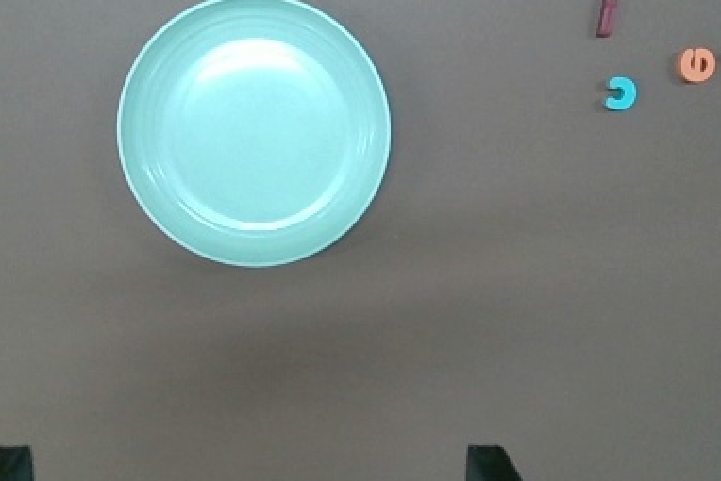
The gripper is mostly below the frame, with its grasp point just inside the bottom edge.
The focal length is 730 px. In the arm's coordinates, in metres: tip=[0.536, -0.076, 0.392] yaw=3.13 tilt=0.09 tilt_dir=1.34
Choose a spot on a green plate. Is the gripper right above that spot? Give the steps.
Green plate: pixel (251, 119)
Where the gripper would land: (294, 178)
Error right in the picture ≈ -0.031 m
Error up in the picture ≈ 0.045 m
Picture right, in the arm's axes = (cos(yaw), sin(yaw)) = (cos(3.13), sin(3.13)) = (-1.000, 0.012)
Picture up, in the arm's axes = (-sin(yaw), cos(yaw)) = (-0.012, -1.000)
Move = error right * picture right + error up * picture up = -0.031 * (-1.000, 0.012) + 0.045 * (-0.012, -1.000) = (0.030, -0.045) m
Goal = tip + move = (0.536, -0.076) + (0.030, -0.045) = (0.566, -0.121) m
Distance to move = sqrt(0.030^2 + (-0.045)^2) = 0.054 m
Lined up (within 0.02 m)? 0.054 >= 0.02, so no
